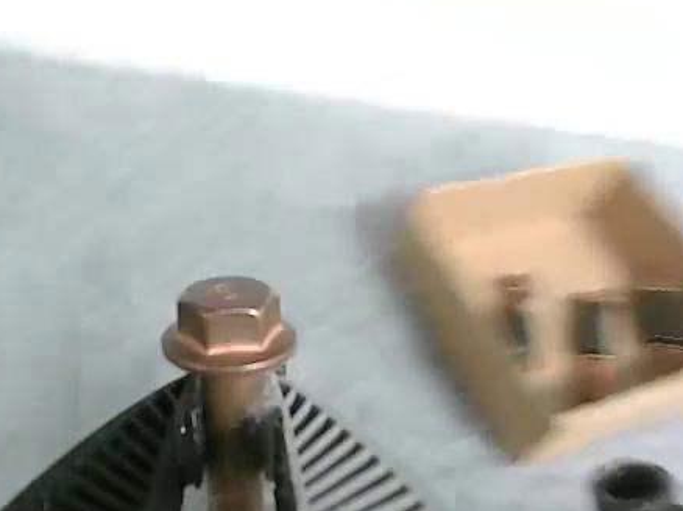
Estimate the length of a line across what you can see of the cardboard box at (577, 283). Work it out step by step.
Real span ≈ 15.5 cm
Opposite edges: (539, 168), (625, 427)
Apparent span = √((625 − 539)² + (427 − 168)²) = 273 px
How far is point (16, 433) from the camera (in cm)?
33.4
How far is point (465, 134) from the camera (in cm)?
50.0
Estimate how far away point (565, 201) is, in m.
0.444
